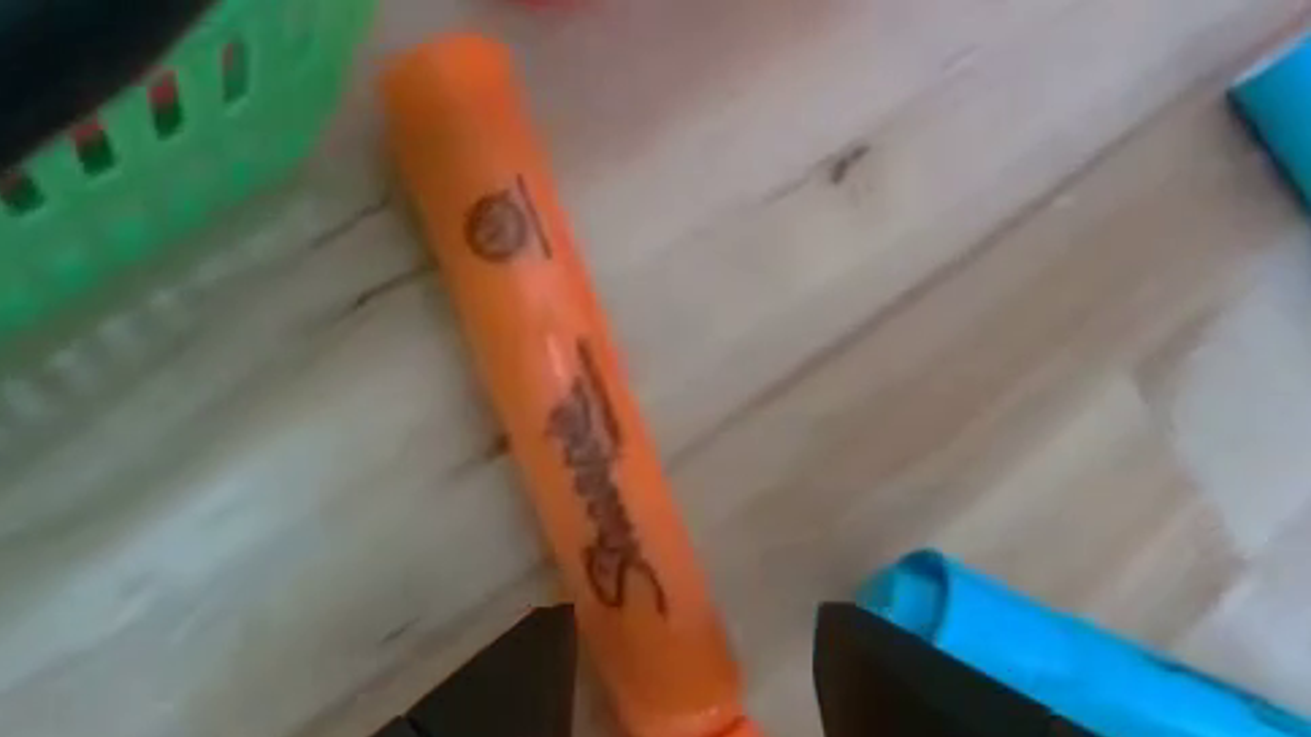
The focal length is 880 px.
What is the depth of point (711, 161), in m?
0.139
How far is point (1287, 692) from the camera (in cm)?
16.1
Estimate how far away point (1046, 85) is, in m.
0.164
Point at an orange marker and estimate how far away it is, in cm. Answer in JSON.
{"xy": [594, 543], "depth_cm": 10.8}
